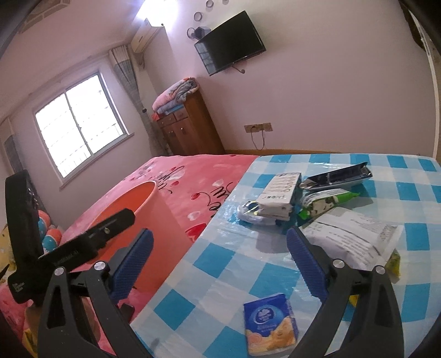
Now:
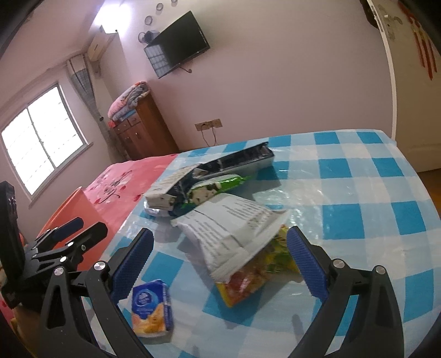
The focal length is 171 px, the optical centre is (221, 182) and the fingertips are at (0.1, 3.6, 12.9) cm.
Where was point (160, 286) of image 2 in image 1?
[284, 300]
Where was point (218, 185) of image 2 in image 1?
[336, 199]
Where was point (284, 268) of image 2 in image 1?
[389, 272]
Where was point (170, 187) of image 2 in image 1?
[290, 197]
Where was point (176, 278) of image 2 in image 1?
[296, 289]
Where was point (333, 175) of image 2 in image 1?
[408, 197]
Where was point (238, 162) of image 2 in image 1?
[345, 178]
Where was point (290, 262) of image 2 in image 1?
[395, 267]
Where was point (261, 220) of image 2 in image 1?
[386, 233]
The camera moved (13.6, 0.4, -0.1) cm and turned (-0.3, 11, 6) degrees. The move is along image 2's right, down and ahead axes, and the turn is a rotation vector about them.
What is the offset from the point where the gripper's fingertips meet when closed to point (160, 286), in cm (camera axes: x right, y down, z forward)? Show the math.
In image 1: (284, 300)
Lens distortion: too large to triangulate
Estimated depth ≈ 17.6 cm
Right of the camera ≈ -7.7 cm
Down from the camera ≈ 13.2 cm
From the fingertips = (right, down, depth) - fingertips = (-7.7, 13.2, 17.6) - (0.1, 3.6, 12.9) = (-7.8, 9.6, 4.7) cm
Between the fingers? no
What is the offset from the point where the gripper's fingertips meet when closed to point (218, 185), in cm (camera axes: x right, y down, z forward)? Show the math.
In image 1: (336, 199)
Lens distortion: too large to triangulate
Estimated depth ≈ 24.7 cm
Right of the camera = (x - centre x) * depth / focal length = (218 - 221) * 24.7 / 171 = -0.4 cm
Down from the camera = (y - centre y) * depth / focal length = (185 - 182) * 24.7 / 171 = 0.4 cm
From the fingertips = (right, down, depth) - fingertips = (-0.4, 0.4, 24.7) - (0.1, 3.6, 12.9) = (-0.5, -3.2, 11.8) cm
Between the fingers? no
